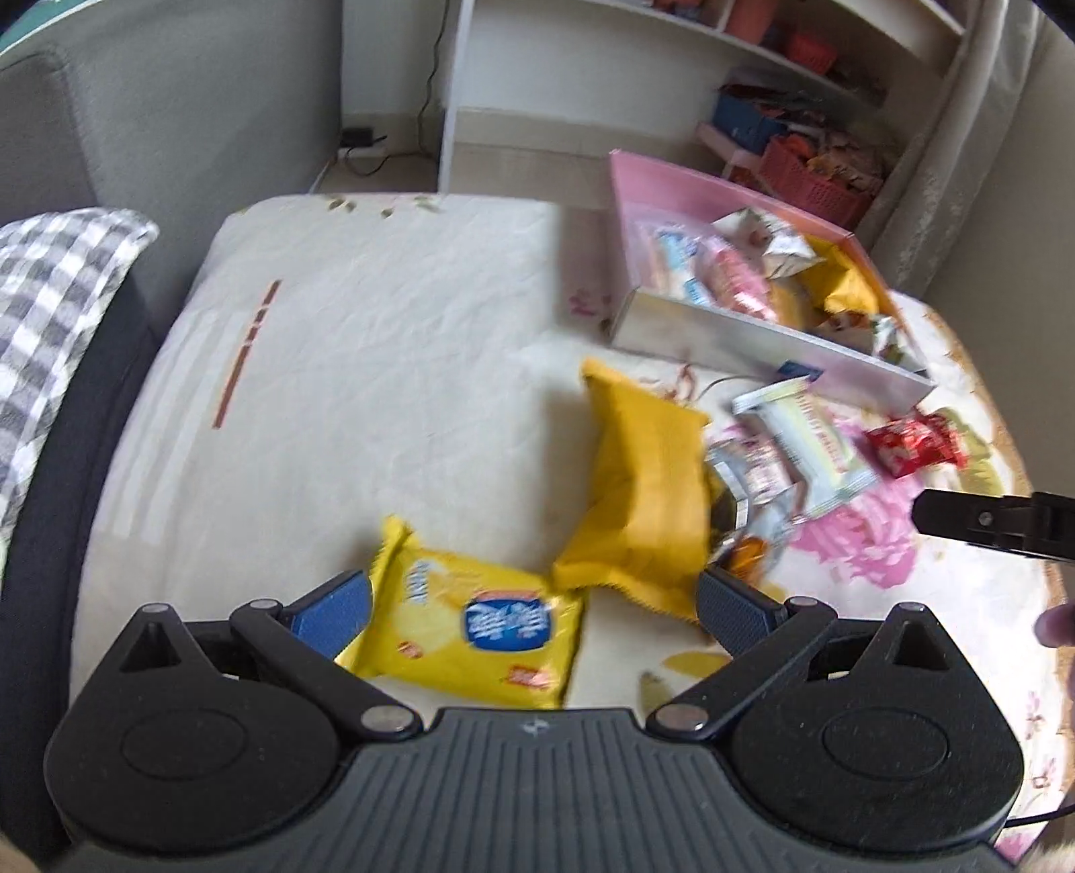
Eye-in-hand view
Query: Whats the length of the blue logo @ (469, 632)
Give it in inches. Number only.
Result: 1.3
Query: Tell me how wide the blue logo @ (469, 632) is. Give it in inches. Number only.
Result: 0.9
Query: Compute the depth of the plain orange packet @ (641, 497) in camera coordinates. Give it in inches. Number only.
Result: 7.6
